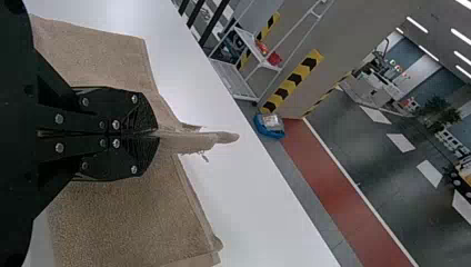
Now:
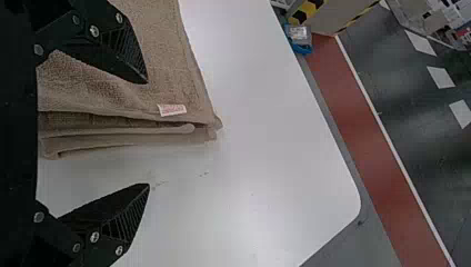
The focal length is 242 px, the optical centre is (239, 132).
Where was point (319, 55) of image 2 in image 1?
[291, 136]
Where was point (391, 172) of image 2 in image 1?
[385, 245]
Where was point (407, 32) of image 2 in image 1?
[362, 107]
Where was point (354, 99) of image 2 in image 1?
[332, 173]
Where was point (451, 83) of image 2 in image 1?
[411, 146]
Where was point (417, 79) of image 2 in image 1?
[381, 146]
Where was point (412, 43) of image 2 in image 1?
[369, 116]
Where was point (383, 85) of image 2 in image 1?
[354, 156]
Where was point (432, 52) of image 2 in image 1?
[387, 121]
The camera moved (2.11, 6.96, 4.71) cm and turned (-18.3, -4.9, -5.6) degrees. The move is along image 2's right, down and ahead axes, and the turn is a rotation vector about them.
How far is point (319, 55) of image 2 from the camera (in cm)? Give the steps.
Match in image 1: (291, 136)
Lens distortion: small
With the camera's turn undone = (291, 136) rotated by (18.3, 4.9, 5.6) degrees = (319, 62)
Shift in y = 62 − 55 = 7 px, too small to triangulate
Estimated depth ≈ 244.9 cm
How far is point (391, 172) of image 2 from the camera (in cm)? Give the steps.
Match in image 1: (385, 245)
Lens distortion: small
With the camera's turn undone = (385, 245) rotated by (18.3, 4.9, 5.6) degrees = (391, 178)
Shift in y = 178 − 172 = 6 px, too small to triangulate
Estimated depth ≈ 237.0 cm
